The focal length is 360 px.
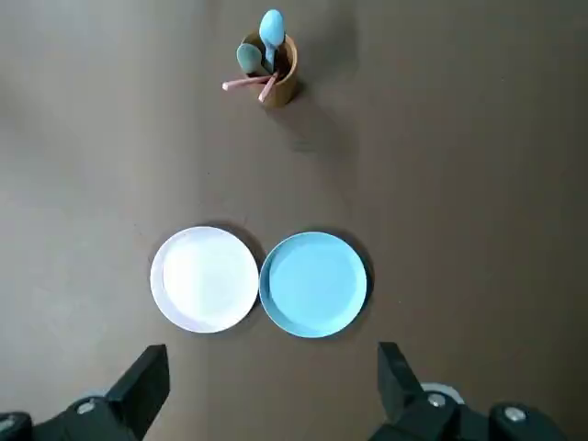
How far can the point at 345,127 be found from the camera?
599 millimetres

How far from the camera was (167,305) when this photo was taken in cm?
61.5

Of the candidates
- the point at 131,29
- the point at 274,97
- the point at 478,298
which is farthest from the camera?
the point at 478,298

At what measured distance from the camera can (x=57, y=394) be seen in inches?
25.06

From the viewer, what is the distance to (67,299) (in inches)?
24.51

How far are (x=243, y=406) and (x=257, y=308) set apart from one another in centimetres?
18.6

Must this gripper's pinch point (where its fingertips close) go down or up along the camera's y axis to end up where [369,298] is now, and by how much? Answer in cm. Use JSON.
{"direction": "down", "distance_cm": 7.9}

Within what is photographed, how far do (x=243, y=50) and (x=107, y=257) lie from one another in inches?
16.55

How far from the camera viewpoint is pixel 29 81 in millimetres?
591

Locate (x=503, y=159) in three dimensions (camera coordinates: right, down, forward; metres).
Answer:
(0.356, -0.107, 0.605)

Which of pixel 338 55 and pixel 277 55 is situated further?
pixel 338 55

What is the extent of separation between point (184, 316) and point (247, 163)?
0.289 m

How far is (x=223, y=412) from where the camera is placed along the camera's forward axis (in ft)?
2.104

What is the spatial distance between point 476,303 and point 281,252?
0.357m

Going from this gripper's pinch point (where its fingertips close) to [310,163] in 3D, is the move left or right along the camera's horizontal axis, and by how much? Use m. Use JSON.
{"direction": "right", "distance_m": 0.035}

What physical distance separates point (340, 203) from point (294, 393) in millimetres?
352

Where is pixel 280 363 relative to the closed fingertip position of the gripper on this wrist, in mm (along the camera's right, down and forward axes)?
(-17, 198, 479)

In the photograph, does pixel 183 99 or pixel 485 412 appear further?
pixel 485 412

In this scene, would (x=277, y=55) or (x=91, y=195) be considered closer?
(x=277, y=55)

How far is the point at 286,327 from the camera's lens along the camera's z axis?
0.615 m

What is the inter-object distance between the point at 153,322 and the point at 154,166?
272 millimetres

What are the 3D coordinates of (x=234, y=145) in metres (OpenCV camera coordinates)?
(-0.102, -0.129, 0.601)

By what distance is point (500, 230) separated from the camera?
61.6cm

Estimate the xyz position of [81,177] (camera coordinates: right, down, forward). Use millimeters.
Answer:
(-366, -76, 605)

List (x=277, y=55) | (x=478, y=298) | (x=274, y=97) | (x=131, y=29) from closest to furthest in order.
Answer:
(x=277, y=55) → (x=274, y=97) → (x=131, y=29) → (x=478, y=298)

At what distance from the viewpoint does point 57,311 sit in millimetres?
624

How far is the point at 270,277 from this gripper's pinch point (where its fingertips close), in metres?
0.465
